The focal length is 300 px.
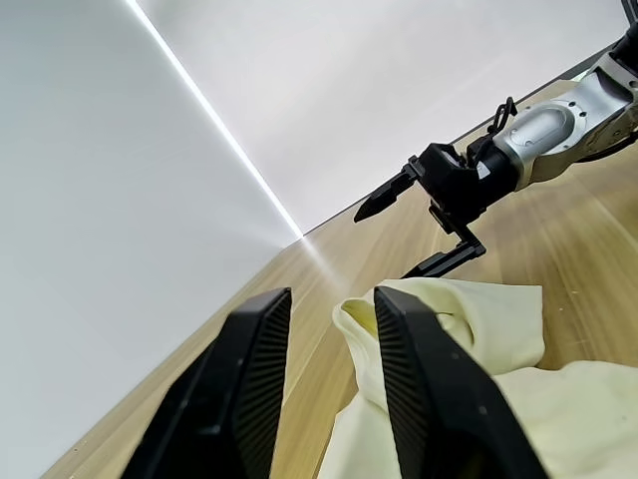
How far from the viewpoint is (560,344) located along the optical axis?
0.659 feet

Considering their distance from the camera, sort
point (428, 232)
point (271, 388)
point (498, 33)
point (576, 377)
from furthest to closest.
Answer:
point (498, 33) > point (428, 232) > point (576, 377) > point (271, 388)

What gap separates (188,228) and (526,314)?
781 mm

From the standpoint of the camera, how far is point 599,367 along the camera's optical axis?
16.1 centimetres

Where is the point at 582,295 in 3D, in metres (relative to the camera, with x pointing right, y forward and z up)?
(0.190, 0.221, -0.027)

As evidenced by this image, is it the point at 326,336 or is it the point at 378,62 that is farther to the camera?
the point at 378,62

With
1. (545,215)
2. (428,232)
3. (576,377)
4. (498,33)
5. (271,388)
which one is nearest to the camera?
(271,388)

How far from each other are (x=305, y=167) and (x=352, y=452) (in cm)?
85.9

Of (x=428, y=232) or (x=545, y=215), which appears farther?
(x=428, y=232)

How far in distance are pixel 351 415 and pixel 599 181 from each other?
0.36 meters

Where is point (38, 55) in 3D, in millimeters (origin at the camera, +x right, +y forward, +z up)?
(-634, 654, 454)

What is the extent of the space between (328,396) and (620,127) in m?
0.35

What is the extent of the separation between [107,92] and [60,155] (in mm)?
228

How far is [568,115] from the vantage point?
247 millimetres

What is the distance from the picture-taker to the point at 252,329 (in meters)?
0.07

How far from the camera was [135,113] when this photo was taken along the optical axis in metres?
0.79

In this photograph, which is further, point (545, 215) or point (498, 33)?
point (498, 33)

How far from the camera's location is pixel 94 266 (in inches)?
24.35

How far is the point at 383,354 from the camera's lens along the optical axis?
3.53 inches

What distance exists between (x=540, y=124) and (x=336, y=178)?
27.94 inches

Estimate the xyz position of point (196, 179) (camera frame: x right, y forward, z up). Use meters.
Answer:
(-0.361, 0.863, 0.229)

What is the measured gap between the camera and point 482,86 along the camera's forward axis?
2.373ft

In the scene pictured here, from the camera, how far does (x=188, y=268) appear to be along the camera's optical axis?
76.4 cm
